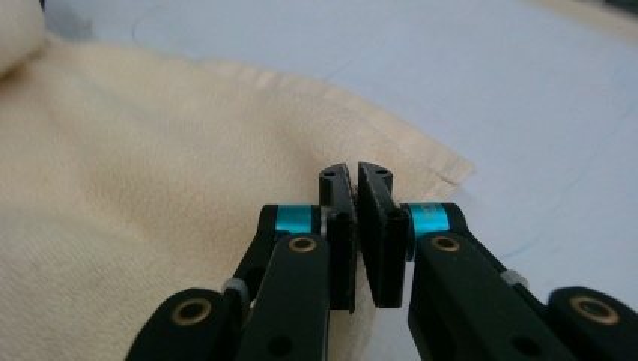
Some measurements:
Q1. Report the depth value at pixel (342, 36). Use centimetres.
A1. 21.5 centimetres

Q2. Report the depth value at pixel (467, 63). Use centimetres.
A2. 19.8 centimetres

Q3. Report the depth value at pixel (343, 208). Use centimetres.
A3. 8.1 centimetres

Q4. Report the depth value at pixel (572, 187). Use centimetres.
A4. 14.8 centimetres

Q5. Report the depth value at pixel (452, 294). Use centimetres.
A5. 5.6 centimetres

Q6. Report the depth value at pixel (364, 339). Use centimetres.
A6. 9.8 centimetres

